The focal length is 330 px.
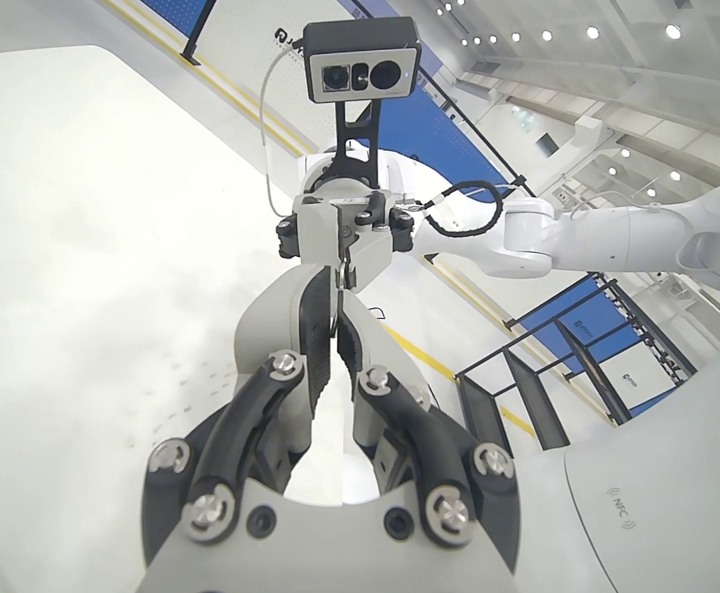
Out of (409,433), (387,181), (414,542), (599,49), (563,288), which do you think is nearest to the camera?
(414,542)

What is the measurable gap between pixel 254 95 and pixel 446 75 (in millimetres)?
4198

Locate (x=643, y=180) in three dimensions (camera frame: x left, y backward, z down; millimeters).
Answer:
(-4162, -4851, -1695)

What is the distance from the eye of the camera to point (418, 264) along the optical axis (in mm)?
3596

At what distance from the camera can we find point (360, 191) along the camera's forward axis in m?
0.226

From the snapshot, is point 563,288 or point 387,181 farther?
point 563,288

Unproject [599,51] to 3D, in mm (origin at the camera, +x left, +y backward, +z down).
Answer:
(-3462, -4619, -3528)

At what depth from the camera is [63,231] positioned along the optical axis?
27.5cm

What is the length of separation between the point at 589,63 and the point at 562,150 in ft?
4.913

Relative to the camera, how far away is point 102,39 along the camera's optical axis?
1.726m

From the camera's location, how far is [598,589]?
0.972ft

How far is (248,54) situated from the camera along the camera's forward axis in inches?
96.87

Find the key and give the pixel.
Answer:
[343, 275]

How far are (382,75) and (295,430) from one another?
0.199m

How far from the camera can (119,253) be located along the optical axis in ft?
1.007

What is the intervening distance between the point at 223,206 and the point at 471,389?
2225mm

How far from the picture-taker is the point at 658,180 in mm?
4526

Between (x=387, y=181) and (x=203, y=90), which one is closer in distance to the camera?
(x=387, y=181)
